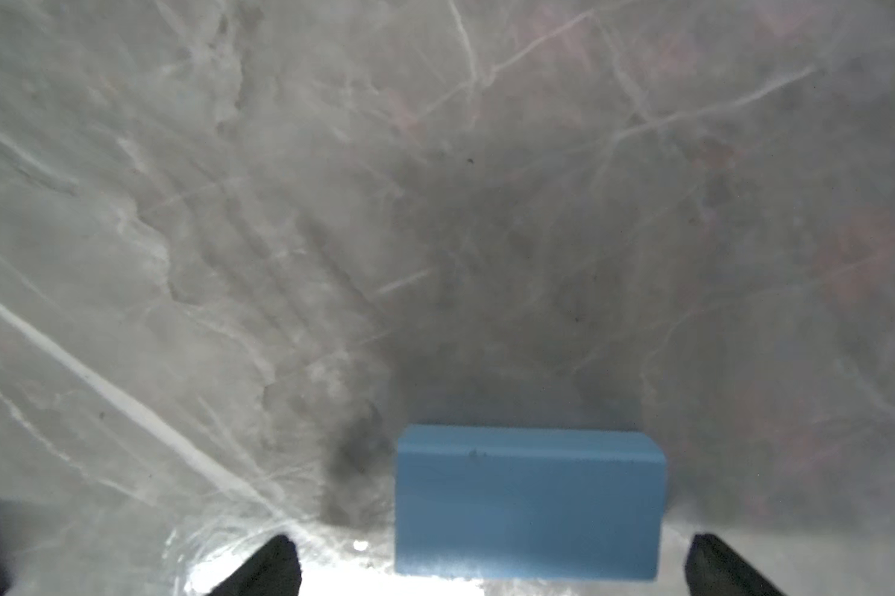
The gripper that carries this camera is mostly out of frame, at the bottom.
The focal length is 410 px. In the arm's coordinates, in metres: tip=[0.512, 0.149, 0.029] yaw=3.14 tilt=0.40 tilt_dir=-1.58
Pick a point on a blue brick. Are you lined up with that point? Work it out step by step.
Blue brick: pixel (528, 506)
Spot straight below the gripper: (475, 562)
Gap right in the image ≈ 0.011 m
Gap up in the image ≈ 0.015 m
Image right, in the arm's axes = (cos(yaw), sin(yaw)) = (cos(3.14), sin(3.14)) = (-1.000, 0.002)
Image up, in the arm's axes = (-sin(yaw), cos(yaw)) = (-0.002, -1.000)
Move = gap right × image right + gap up × image up = 0.011 × (-1.000, 0.002) + 0.015 × (-0.002, -1.000) = (-0.011, -0.015) m
Target = tip + move = (0.512, 0.149) + (-0.011, -0.015) = (0.501, 0.134) m
Length of the move = √((-0.011)² + (-0.015)²) = 0.019 m
Lined up (within 0.02 m)? 0.019 < 0.02, so yes
